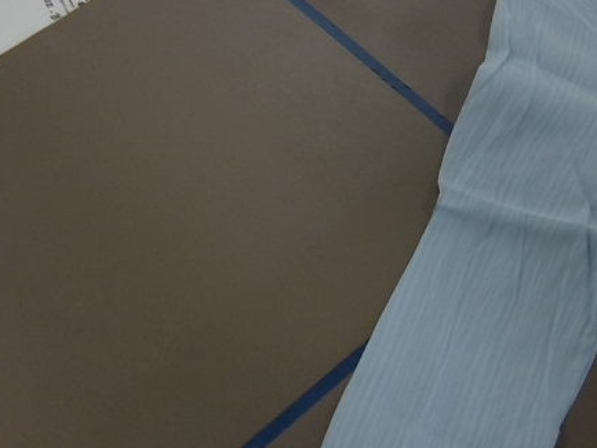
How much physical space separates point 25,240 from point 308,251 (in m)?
0.205

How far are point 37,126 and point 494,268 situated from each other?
361 millimetres

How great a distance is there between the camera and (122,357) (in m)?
0.421

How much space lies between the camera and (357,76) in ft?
1.699

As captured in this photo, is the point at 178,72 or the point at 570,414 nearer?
the point at 570,414

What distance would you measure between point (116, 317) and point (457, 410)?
0.760ft

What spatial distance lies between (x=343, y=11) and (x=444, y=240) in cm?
22.2

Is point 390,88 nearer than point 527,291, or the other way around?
point 527,291

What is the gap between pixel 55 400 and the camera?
409 mm

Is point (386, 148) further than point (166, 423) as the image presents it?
Yes

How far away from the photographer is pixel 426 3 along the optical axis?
1.801 feet

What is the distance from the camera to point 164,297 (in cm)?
43.9

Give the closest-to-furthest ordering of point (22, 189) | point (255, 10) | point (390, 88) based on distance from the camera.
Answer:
point (22, 189) < point (390, 88) < point (255, 10)

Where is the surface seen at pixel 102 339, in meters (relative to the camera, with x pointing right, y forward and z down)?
(-0.132, 0.426, 0.078)

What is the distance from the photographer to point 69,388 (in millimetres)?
413

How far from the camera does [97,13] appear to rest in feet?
1.807

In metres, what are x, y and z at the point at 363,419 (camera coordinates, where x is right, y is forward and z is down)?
(0.041, 0.403, 0.123)

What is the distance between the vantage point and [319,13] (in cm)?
54.6

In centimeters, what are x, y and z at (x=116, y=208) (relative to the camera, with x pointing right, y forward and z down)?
(-13.4, 46.9, -1.1)

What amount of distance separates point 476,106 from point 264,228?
0.189m

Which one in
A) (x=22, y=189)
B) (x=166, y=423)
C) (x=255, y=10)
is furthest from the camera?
(x=255, y=10)

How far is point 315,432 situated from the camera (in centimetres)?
40.1

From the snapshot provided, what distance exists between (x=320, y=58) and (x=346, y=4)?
2.40 inches
